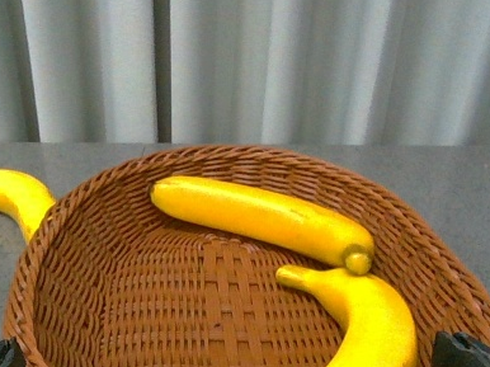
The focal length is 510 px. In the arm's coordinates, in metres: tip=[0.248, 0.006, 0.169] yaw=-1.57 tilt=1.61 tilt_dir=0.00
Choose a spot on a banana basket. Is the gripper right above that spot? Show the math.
Banana basket: pixel (84, 344)
Going straight down, the gripper lands: below the picture
Gap right in the picture: about -0.062 m
Gap up in the picture: about 0.157 m
Picture right, in the arm's axes = (cos(yaw), sin(yaw)) = (cos(-1.57), sin(-1.57)) = (0.001, -1.000)
Picture up, in the arm's axes = (-sin(yaw), cos(yaw)) = (1.000, 0.001)
Move = gap right * picture right + gap up * picture up = -0.062 * (0.001, -1.000) + 0.157 * (1.000, 0.001) = (0.157, 0.062) m
Target = tip + move = (0.248, 0.006) + (0.157, 0.062) = (0.405, 0.068) m
Length of the move = sqrt(0.157^2 + 0.062^2) = 0.169 m
Lined up (within 0.02 m)? 0.169 >= 0.02, so no
